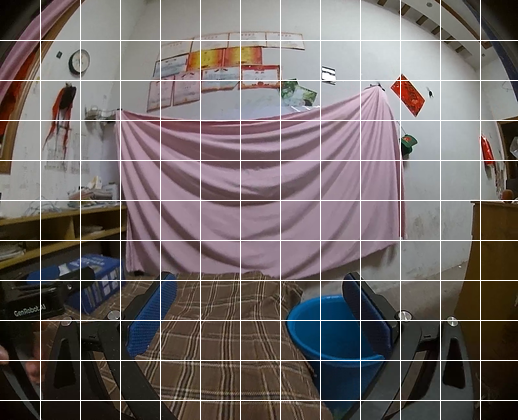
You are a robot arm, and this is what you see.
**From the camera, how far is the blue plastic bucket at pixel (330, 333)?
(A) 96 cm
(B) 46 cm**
B

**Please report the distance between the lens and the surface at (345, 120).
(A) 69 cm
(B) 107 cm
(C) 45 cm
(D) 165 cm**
B

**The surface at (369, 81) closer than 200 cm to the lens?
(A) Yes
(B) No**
A

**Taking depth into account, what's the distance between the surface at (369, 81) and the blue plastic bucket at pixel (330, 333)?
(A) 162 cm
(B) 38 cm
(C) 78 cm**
A

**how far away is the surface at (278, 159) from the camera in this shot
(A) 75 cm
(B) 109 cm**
B

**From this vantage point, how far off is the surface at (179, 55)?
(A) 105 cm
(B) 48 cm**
A

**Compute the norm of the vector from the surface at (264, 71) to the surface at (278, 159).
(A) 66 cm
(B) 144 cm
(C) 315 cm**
A

